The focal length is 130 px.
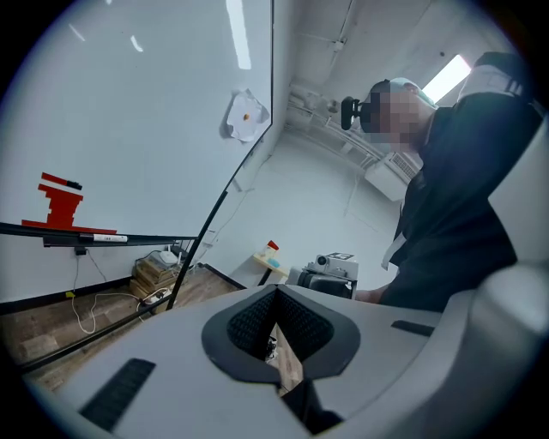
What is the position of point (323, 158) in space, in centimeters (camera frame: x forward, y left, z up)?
(247.6, -103.5, 128.3)

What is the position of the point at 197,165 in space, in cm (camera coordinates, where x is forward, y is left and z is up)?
(44.3, 30.1, 20.9)

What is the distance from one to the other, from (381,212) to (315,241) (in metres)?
1.687

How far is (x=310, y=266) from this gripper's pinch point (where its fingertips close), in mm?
146

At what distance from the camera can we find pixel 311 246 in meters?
2.211

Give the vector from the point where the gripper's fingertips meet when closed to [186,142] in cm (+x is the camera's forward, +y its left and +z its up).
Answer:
(22.5, 29.2, 30.1)

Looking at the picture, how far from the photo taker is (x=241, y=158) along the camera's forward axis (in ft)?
2.360

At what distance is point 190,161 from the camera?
0.398 meters

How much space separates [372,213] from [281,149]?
2324 millimetres

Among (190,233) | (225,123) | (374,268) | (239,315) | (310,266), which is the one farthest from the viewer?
(374,268)

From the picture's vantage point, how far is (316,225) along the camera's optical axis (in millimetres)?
2269

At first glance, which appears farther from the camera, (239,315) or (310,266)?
(310,266)

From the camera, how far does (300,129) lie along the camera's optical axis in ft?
7.738

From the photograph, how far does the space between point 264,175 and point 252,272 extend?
1.783 meters

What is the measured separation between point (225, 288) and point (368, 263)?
8.751 feet

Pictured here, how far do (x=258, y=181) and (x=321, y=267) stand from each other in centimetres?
231.7

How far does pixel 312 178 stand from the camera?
94.77 inches

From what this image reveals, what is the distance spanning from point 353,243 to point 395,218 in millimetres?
1318

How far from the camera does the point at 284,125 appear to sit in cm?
233.5

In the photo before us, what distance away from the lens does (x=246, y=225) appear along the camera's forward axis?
2.229m

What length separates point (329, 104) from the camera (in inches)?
54.32

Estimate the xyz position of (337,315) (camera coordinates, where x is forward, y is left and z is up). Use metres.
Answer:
(0.059, -0.036, -0.054)

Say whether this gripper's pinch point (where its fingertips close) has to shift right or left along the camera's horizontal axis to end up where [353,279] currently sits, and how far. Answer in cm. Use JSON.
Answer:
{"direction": "right", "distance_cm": 12.9}

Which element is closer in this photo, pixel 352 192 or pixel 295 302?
pixel 295 302

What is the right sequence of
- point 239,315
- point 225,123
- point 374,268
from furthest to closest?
point 374,268 > point 225,123 > point 239,315

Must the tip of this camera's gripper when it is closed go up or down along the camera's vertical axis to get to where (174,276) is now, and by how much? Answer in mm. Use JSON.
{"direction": "down", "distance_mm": 505}
